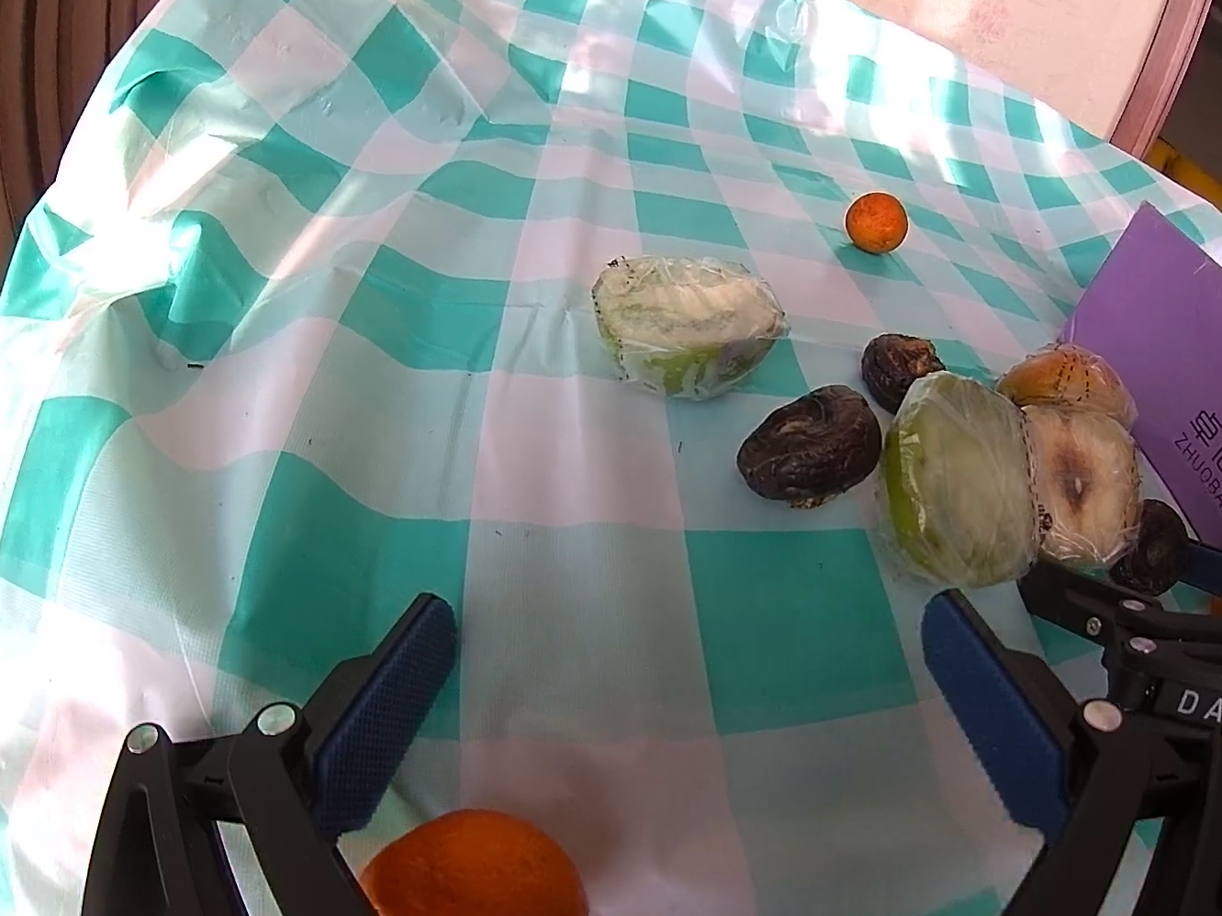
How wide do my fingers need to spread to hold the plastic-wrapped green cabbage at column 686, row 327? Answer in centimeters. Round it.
~5 cm
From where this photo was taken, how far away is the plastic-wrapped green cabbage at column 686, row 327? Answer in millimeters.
~156 mm
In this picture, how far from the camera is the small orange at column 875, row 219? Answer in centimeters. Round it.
~30 cm
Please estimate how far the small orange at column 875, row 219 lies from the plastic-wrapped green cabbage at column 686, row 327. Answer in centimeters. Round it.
~20 cm
